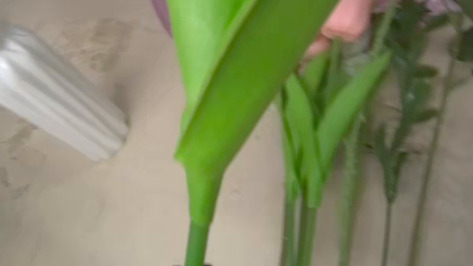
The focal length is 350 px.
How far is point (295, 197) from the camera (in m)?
0.280
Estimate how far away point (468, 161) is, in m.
0.256
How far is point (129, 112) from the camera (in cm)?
40.3
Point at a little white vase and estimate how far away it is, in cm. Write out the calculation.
Pixel: (18, 72)
Edge pixels: (16, 114), (59, 57)
Apparent span = sqrt((59 - 16)^2 + (114 - 57)^2) = 71 px
Physical span ≈ 5.7 cm
Distance from the camera = focal length * physical span / apparent span = 350 * 5.7 / 71 = 28.1 cm
